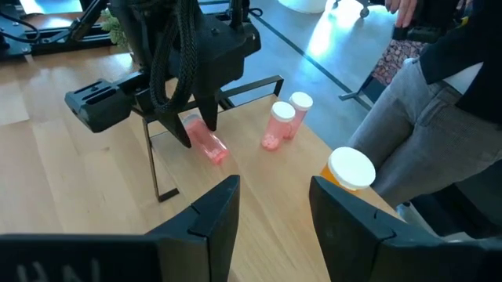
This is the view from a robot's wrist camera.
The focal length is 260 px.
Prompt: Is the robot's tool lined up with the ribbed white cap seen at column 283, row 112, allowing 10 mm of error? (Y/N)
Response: N

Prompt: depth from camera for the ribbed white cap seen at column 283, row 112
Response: 294 mm

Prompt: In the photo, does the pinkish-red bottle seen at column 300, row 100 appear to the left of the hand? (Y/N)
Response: N

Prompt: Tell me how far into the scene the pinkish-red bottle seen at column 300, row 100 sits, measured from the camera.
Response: 308 mm

